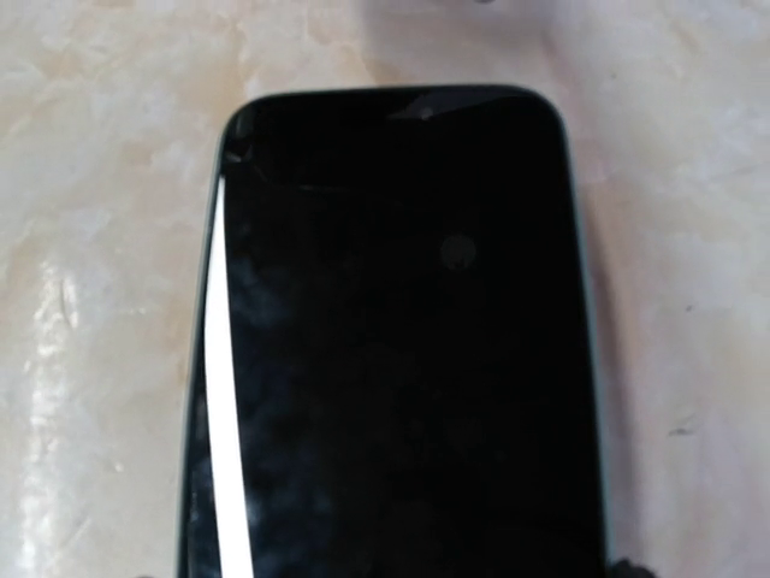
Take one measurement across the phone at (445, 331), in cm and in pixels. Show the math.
Real size ≈ 6.9 cm
Opposite edges: (196, 331), (590, 331)
Size in the image = 590 − 196 = 394 px
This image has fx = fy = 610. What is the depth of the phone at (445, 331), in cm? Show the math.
Distance = focal length × real size / size in the image = 610 × 6.9 / 394 = 10.7 cm
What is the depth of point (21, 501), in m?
0.124
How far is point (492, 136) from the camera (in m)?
0.115
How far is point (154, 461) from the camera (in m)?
0.132
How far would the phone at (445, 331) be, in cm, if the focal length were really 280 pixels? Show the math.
Distance = focal length × real size / size in the image = 280 × 6.9 / 394 = 4.9 cm
